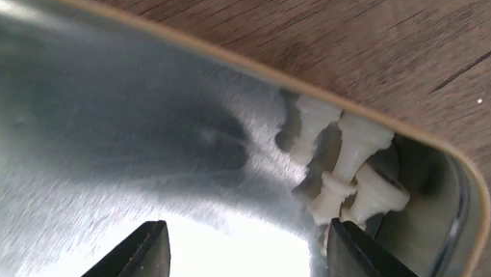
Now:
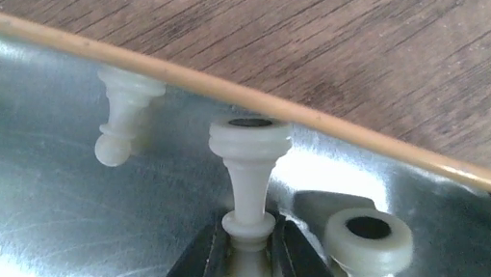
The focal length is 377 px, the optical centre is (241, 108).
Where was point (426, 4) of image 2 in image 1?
out of view
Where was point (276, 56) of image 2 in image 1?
[266, 21]
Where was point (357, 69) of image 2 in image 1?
[323, 33]
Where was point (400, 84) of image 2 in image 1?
[354, 46]
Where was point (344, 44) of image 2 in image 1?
[315, 15]
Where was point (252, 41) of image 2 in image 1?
[249, 9]
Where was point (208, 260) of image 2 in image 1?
on the gripper
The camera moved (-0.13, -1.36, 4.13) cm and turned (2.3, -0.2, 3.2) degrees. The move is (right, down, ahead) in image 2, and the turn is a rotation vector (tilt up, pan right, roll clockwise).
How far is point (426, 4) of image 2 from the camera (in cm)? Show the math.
Same point in image 1: out of view, so can't triangulate
Depth ≈ 10.1 cm
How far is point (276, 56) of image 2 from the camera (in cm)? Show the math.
Same point in image 1: (266, 21)
Lens distortion: small
With the camera's turn undone = (266, 21) rotated by (-2.3, 0.2, -3.2) degrees = (263, 35)
Disparity in y = 35 − 56 = -21 px
Pixels from centre = 35 − 108 = -73 px
Depth = (focal length × move down − pixels from centre × move ahead) / disparity = (377 × (-1.36) − (-73) × 4.13) / (-21) = (-512.72 − (-301.49)) / (-21) = -211.23 / (-21) = 10.1 cm
